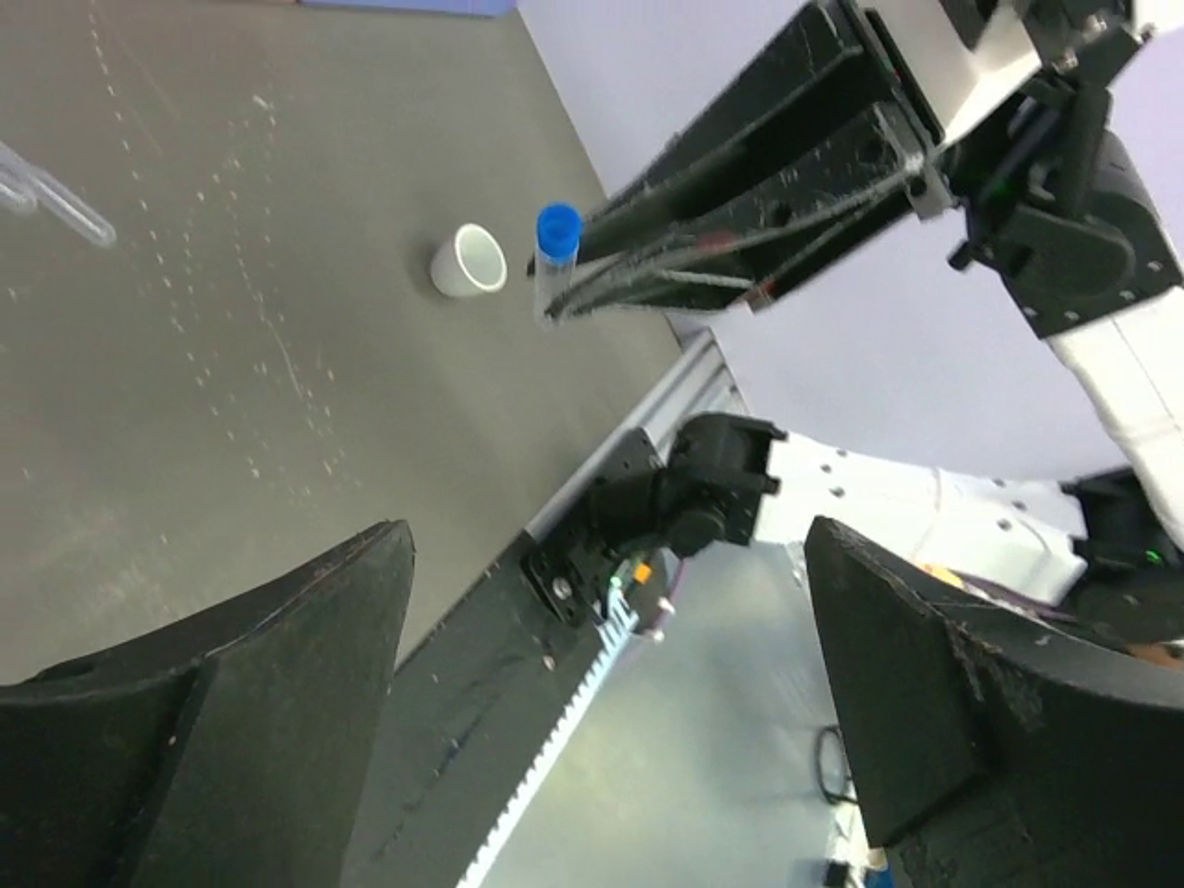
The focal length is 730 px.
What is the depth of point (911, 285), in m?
0.697
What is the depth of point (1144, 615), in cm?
41.5
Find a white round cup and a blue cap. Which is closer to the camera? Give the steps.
White round cup: at (470, 269), depth ≈ 48.7 cm
Blue cap: at (561, 226), depth ≈ 20.5 cm
Compare the depths: 20.5 < 48.7
Closer to the camera: blue cap
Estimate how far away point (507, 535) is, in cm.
49.8
